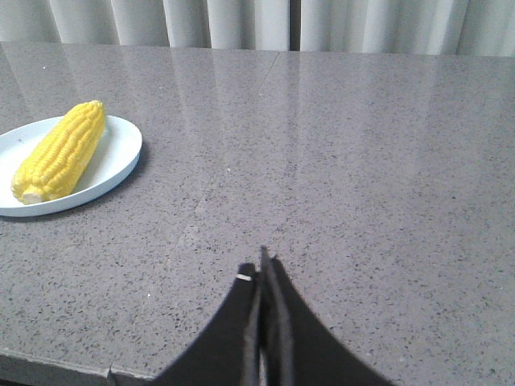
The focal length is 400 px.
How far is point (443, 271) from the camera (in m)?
0.305
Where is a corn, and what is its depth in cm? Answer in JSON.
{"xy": [49, 174], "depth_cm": 36.6}
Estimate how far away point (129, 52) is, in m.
0.766
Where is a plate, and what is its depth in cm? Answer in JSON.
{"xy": [115, 158], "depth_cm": 44.9}
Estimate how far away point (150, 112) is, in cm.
55.2
